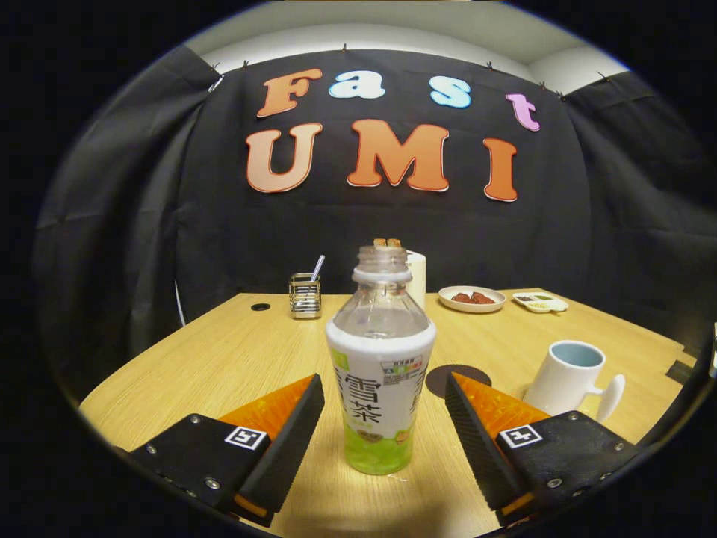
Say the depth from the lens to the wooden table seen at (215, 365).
305 mm

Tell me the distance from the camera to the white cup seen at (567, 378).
139 mm

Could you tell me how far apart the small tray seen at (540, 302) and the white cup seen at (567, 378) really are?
474 mm

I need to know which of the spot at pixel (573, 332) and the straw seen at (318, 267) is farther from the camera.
the straw seen at (318, 267)

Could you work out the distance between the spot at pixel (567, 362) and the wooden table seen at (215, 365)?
477 mm

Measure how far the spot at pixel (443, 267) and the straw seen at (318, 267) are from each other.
414 mm

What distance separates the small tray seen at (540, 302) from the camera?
514 mm

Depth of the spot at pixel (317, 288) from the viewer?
562 mm

